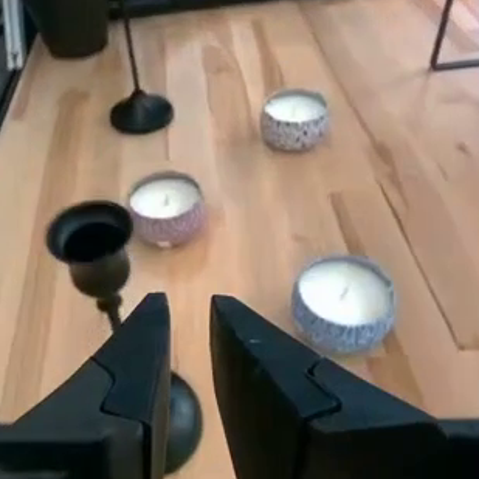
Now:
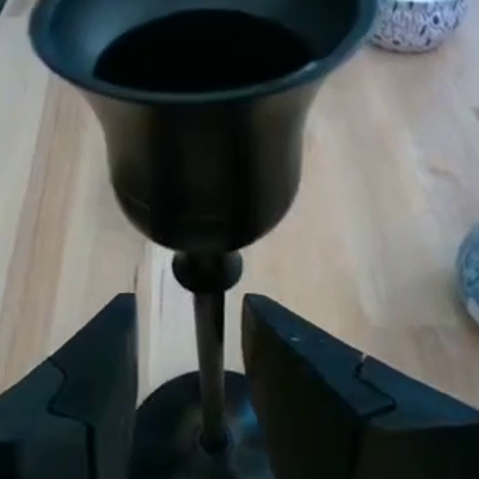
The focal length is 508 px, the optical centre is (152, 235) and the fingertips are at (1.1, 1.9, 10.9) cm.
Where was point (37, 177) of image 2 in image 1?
[36, 245]
